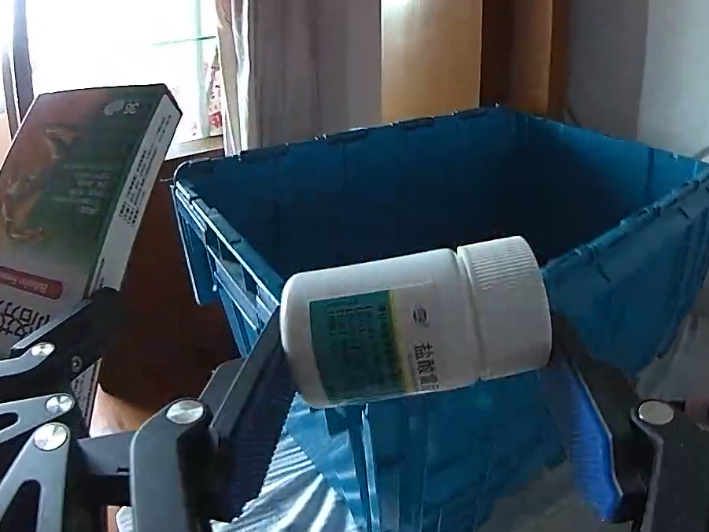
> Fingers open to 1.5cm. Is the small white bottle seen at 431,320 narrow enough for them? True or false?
False.
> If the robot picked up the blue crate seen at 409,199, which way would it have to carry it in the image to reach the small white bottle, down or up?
Down.
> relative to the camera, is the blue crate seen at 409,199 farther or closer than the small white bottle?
Farther.
